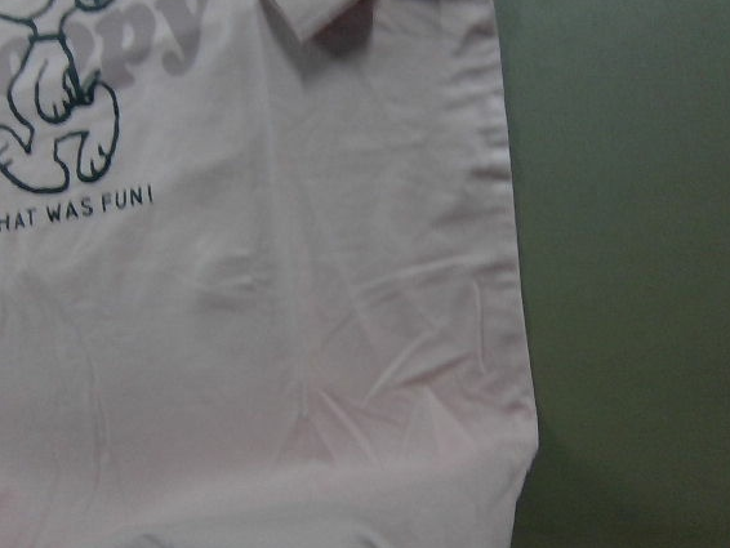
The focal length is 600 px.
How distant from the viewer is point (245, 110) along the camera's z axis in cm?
31.1

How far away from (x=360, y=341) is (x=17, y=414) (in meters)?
0.210

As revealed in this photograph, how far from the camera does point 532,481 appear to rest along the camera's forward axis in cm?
28.3

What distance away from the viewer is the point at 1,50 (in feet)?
1.112

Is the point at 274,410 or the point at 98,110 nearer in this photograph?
the point at 274,410

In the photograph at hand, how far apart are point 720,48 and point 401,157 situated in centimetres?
14.9

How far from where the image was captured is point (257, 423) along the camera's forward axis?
12.19 inches

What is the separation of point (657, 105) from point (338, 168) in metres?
0.150

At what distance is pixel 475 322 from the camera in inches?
11.35

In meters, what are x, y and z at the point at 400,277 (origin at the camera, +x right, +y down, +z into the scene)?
(0.017, 0.002, 0.295)

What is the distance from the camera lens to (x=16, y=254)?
336 mm

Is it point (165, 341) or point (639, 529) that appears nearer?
point (639, 529)

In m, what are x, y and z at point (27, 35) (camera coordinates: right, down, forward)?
(-0.192, -0.136, 0.336)

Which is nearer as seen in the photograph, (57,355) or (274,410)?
(274,410)

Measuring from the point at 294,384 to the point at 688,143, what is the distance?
0.713ft

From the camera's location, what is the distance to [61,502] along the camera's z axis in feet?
1.096

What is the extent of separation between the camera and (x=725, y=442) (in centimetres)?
26.7

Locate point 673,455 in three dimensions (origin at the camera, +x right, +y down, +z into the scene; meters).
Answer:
(0.139, 0.082, 0.271)

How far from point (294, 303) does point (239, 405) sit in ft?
0.203

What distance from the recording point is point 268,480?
305 mm

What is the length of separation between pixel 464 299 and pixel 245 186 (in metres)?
0.127
